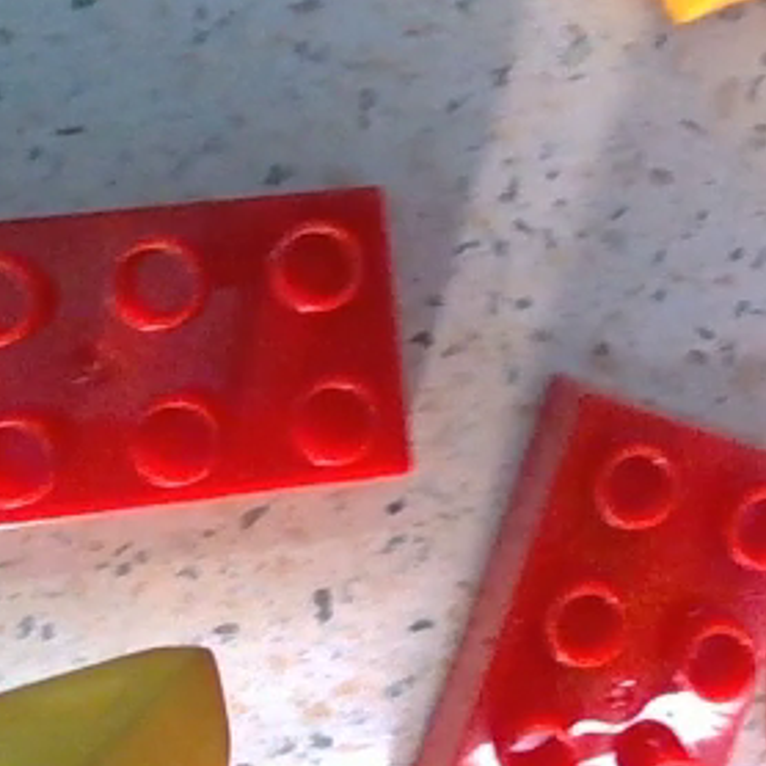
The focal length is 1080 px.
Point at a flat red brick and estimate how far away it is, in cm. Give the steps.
Position in the image: (67, 370)
Endpoints: (60, 217), (95, 513)
Span in the image = √((95 − 60)² + (513 − 217)²) = 298 px
True span ≈ 3.0 cm
Distance = focal length × true span ÷ span in the image = 1080 × 3.0 ÷ 298 = 10.9 cm
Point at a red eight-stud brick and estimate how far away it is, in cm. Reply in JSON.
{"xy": [604, 717], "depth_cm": 11.9}
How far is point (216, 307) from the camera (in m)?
0.11
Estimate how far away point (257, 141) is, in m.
0.13
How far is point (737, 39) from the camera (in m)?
0.14
